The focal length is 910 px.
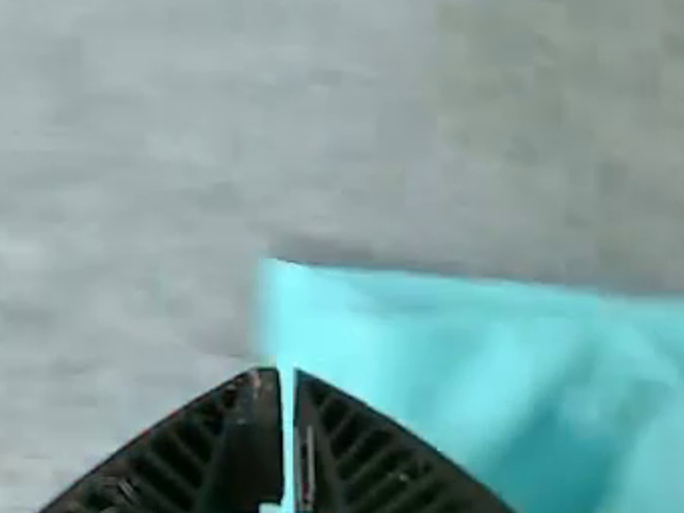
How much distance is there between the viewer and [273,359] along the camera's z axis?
8.87 inches

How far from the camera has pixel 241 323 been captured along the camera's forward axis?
0.228 m

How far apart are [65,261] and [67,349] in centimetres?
2.2

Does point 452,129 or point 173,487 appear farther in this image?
point 452,129

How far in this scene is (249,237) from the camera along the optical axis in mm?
226

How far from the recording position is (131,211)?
22.2cm

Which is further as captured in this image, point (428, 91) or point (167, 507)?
point (428, 91)

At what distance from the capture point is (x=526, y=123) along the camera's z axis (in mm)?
228

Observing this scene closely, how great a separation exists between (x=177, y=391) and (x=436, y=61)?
104mm

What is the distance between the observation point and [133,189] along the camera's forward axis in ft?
0.727

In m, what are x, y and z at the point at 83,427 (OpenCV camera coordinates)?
(-0.065, 0.043, 0.228)

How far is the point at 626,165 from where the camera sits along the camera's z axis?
0.757 ft

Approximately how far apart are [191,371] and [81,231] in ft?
0.145

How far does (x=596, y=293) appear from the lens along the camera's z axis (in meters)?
0.236

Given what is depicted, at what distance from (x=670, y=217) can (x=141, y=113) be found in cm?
13.5

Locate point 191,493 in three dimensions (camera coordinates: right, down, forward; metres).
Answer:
(-0.017, 0.027, 0.102)

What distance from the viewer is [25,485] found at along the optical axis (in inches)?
9.00

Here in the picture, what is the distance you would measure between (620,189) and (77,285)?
0.137m

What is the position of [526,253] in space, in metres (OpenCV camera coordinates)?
(0.047, -0.001, 0.233)

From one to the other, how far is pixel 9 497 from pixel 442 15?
16.1cm

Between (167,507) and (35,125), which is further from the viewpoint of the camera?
(35,125)
